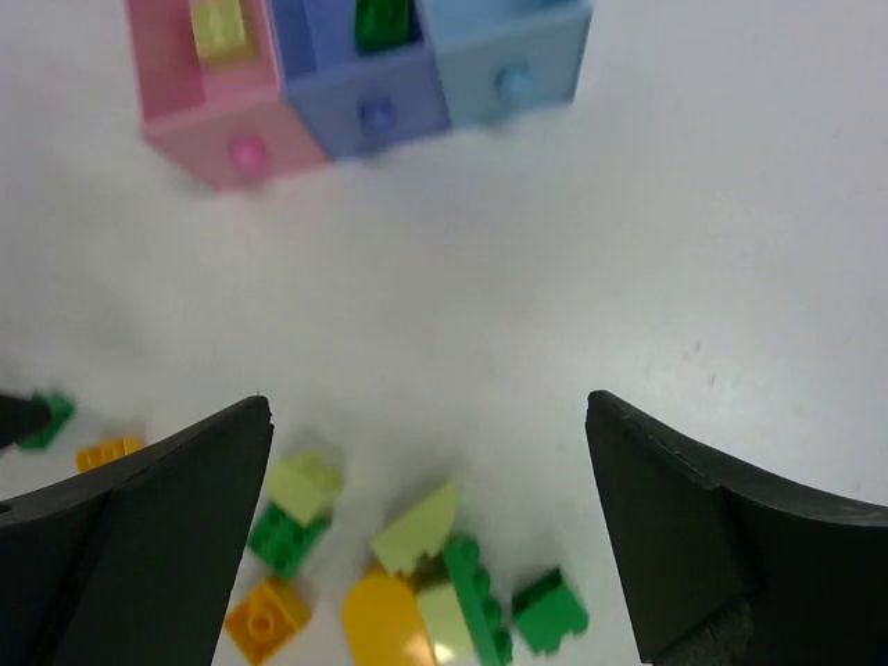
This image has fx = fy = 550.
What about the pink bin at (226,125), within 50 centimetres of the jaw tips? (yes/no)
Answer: Yes.
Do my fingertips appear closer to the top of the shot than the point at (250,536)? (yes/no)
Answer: Yes.
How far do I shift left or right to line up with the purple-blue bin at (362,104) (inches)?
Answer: Left by 1.4 inches.
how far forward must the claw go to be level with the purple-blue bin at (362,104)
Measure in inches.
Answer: 7.4 inches.
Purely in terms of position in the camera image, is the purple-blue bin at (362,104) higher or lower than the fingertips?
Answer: Higher.
